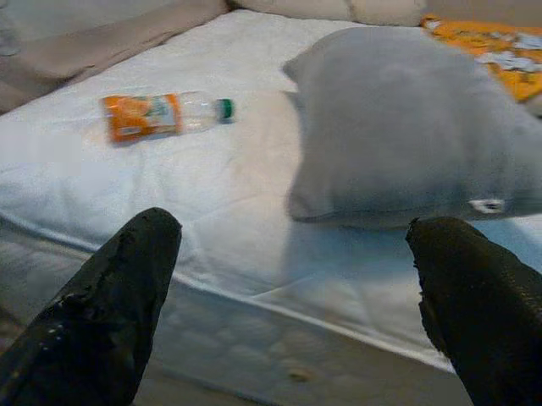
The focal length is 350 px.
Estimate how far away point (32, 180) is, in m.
0.427
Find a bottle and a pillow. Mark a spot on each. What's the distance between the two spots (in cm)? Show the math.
Bottle: at (162, 114), depth ≈ 46.0 cm
Pillow: at (406, 127), depth ≈ 28.4 cm
Offset across the image ≈ 26.3 cm
Depth offset = 46.0 - 28.4 = 17.6 cm
Total distance = √(offset across the image² + depth offset²) = √(26.3² + 17.6²) = 31.6 cm
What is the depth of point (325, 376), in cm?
40.3
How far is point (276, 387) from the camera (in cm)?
45.0
